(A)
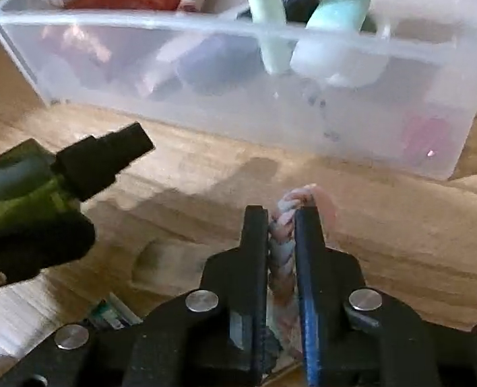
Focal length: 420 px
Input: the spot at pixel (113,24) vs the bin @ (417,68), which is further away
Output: the spot at pixel (113,24)
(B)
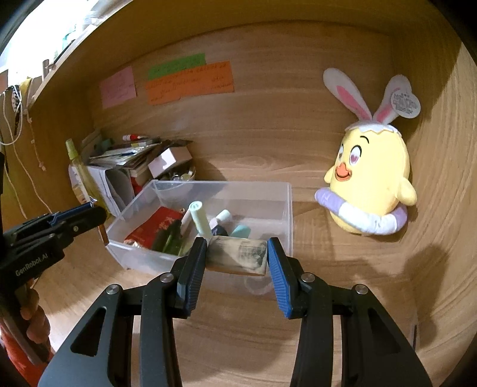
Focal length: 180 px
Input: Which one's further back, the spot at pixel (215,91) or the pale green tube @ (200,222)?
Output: the spot at pixel (215,91)
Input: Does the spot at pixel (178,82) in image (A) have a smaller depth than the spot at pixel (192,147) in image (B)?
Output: yes
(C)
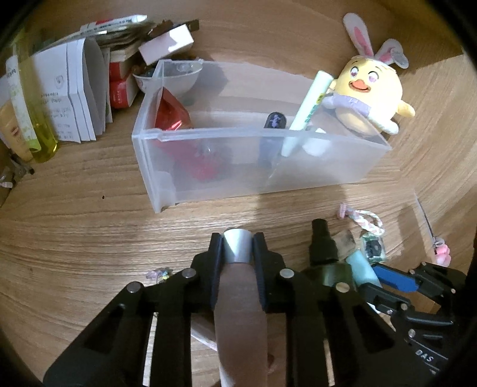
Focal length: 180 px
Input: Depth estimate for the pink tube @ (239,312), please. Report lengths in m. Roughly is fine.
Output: 0.07 m
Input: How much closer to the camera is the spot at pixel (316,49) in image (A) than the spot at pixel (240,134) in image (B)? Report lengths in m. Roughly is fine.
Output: 0.23 m
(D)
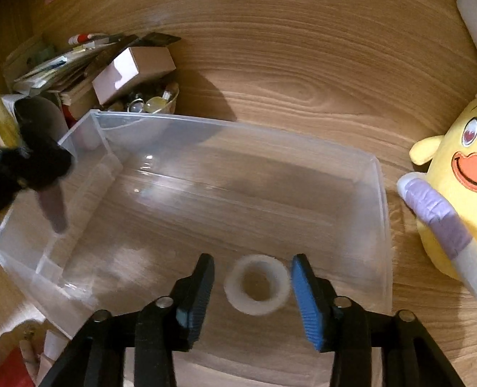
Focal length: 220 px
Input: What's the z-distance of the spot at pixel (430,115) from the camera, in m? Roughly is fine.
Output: 0.16 m
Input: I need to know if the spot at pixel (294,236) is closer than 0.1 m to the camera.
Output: no
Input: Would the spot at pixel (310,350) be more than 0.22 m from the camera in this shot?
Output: no
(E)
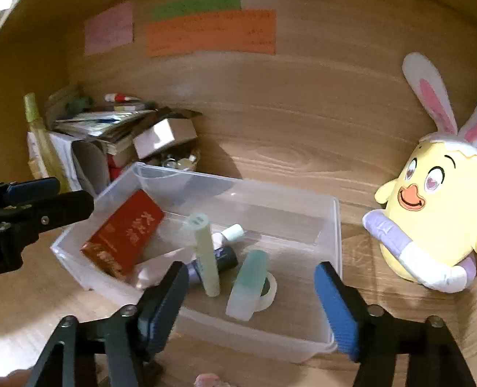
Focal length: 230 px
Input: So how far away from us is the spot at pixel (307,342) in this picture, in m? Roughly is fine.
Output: 0.11 m
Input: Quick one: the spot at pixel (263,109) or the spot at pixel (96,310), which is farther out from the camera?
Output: the spot at pixel (263,109)
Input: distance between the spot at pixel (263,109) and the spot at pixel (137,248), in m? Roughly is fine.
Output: 0.25 m
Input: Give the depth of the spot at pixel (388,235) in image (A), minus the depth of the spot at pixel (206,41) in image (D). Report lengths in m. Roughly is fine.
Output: -0.04 m
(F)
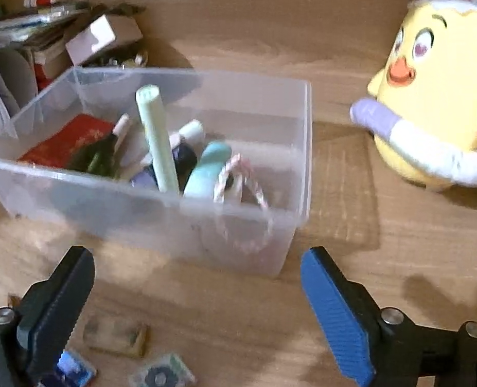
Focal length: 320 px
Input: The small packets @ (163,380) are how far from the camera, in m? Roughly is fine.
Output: 0.16 m
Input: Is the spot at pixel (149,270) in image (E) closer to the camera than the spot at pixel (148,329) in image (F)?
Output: no
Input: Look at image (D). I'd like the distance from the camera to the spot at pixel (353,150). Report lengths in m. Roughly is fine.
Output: 0.14 m
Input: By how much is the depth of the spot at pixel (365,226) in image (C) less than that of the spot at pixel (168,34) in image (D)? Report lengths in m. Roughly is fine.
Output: 0.05 m
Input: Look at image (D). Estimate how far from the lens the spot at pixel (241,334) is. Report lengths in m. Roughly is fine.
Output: 0.13 m
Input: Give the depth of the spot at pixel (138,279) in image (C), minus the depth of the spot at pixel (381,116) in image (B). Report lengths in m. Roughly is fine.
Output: -0.09 m
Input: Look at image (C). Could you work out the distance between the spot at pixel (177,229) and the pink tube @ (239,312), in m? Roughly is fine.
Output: 0.08 m
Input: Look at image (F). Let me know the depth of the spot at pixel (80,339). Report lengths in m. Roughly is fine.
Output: 0.18 m
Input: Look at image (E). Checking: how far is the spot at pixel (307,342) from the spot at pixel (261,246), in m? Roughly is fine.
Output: 0.16 m
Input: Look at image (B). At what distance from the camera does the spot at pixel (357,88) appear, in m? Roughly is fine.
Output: 0.21 m
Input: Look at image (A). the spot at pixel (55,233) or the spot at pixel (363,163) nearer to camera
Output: the spot at pixel (55,233)
